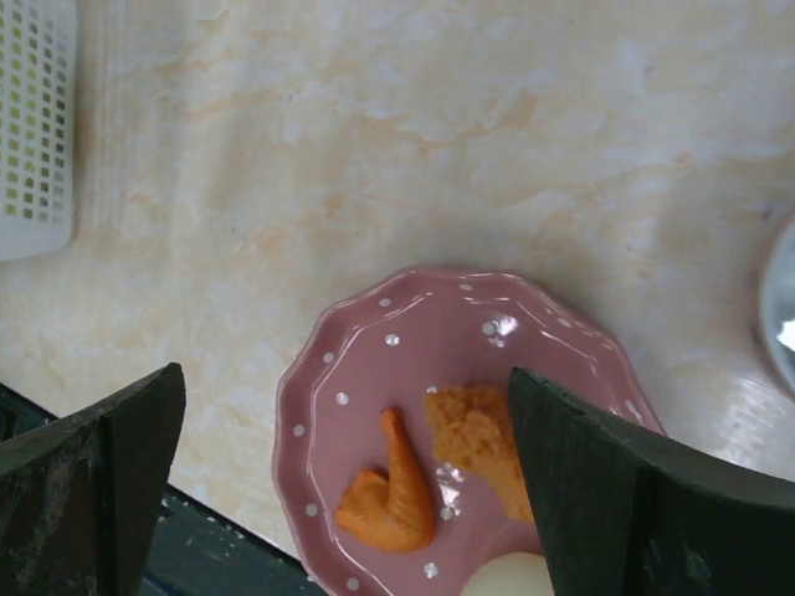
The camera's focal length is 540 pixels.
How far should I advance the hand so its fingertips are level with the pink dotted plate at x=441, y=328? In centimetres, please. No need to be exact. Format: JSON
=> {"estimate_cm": 9}
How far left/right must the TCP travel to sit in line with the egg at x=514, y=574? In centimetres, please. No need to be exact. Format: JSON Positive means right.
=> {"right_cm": 7}
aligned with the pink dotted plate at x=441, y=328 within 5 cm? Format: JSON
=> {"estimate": false}
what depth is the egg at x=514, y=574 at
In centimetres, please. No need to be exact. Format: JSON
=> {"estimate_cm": 23}
